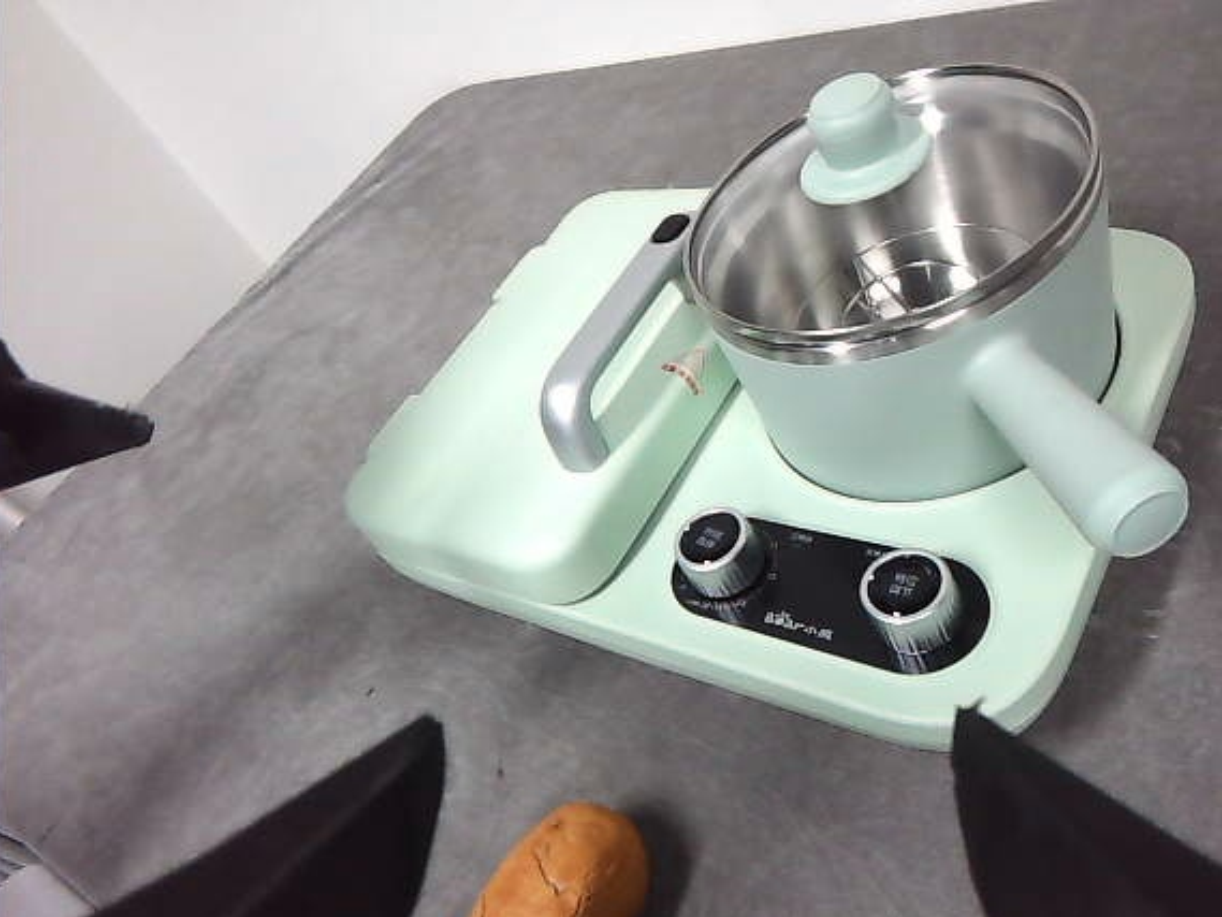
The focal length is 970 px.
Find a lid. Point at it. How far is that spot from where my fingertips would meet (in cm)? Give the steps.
Where the fingertips would meet: at (703, 745), depth ≈ 12.3 cm
Lid: at (928, 192), depth ≈ 36.4 cm
Ahead = object depth - fingertip depth = 36.4 - 12.3 = 24.1 cm
Right of the fingertips ≈ 8.6 cm
Down from the fingertips ≈ -15.0 cm
Straight-line distance = sqrt(ahead^2 + right^2 + down^2) = sqrt(24.1^2 + 8.6^2 + (-15.0)^2) = 29.7 cm
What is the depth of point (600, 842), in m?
0.37
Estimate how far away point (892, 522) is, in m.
0.38
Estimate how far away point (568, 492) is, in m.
0.42
